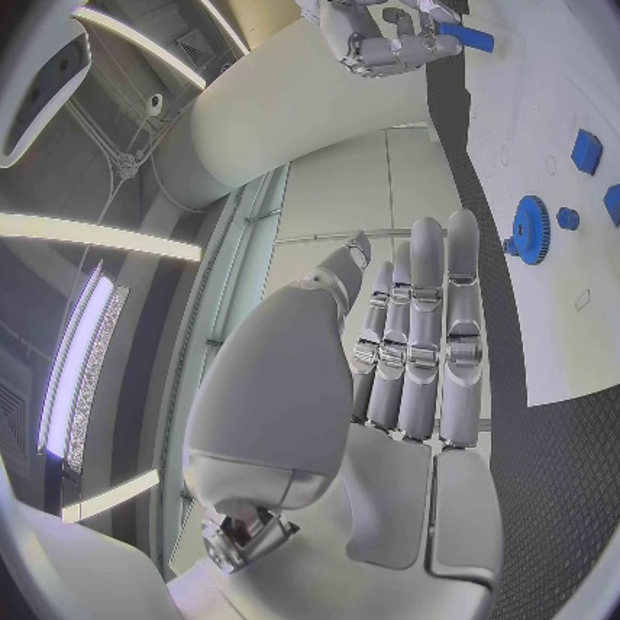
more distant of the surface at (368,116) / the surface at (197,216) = The surface at (197,216)
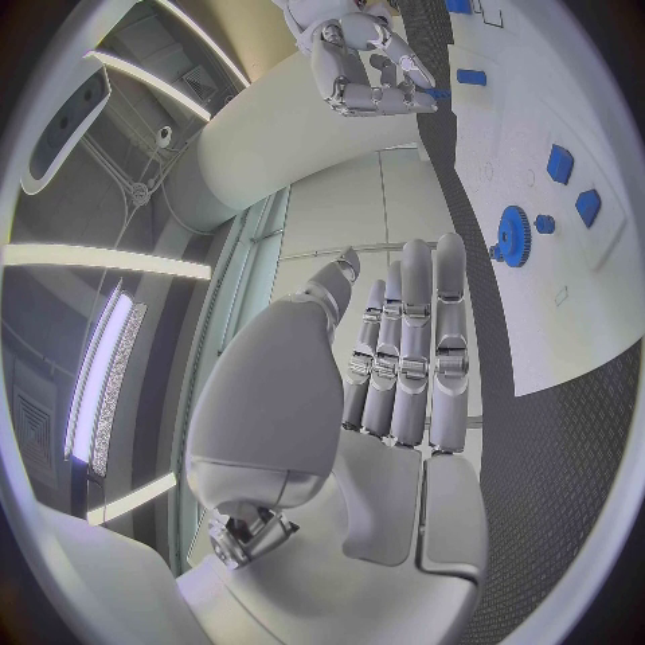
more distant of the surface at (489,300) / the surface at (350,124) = The surface at (350,124)
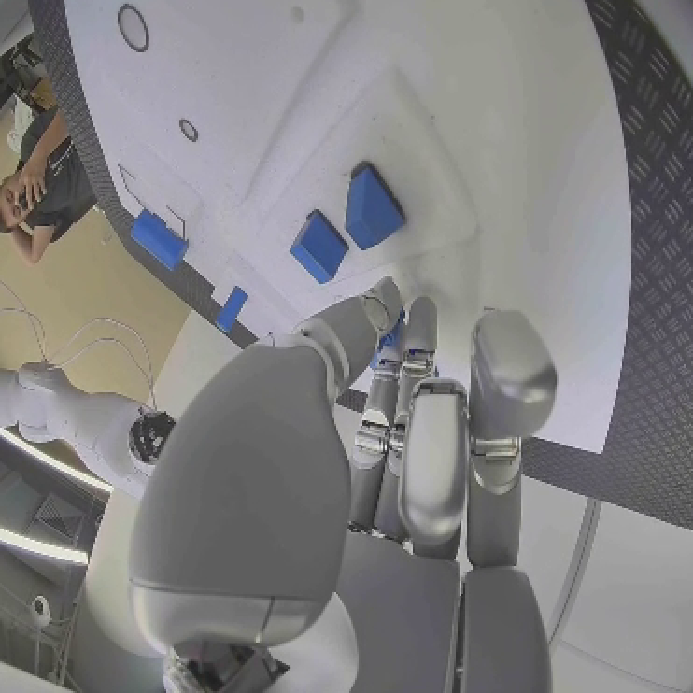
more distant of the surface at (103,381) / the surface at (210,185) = The surface at (103,381)
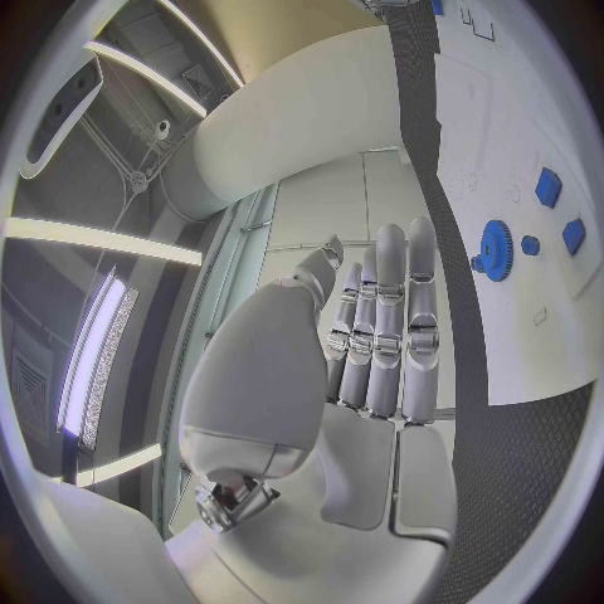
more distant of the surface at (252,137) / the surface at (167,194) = The surface at (167,194)
